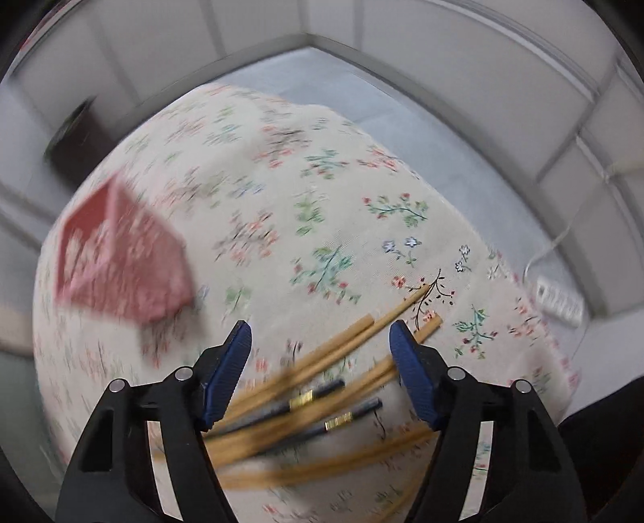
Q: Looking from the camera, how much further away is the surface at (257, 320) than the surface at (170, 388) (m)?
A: 0.11
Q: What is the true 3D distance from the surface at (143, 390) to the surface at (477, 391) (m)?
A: 0.11
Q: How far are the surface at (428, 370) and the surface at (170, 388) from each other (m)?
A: 0.09
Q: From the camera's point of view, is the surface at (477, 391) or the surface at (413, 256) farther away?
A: surface at (413, 256)
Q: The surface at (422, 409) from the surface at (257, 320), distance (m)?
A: 0.13
